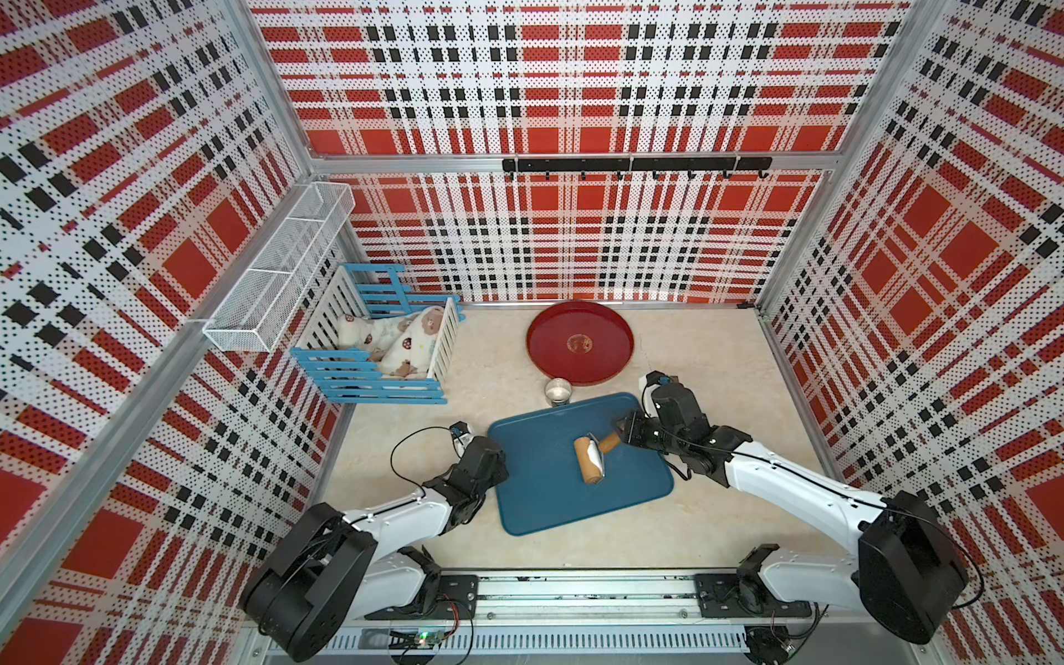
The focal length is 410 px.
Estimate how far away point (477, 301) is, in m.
1.286
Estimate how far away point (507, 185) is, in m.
0.982
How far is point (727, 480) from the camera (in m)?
0.589
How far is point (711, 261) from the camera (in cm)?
117.7
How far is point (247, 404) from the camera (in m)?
0.748
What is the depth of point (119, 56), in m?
0.531
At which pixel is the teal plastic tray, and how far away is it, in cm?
(546, 487), 87.2 cm
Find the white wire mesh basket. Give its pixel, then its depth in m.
(254, 312), 0.704 m
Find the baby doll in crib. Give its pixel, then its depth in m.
(402, 346), 1.055 m
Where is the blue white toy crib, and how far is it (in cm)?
(373, 291), 119.0 cm
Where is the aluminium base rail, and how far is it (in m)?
(427, 613), 0.721 m
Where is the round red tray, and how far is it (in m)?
(581, 343), 1.142 m
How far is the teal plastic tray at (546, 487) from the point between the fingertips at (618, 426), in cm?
20.4
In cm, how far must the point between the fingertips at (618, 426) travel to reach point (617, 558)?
25.7
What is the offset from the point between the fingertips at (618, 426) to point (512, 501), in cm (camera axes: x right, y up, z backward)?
-22.2, -15.9, -0.4
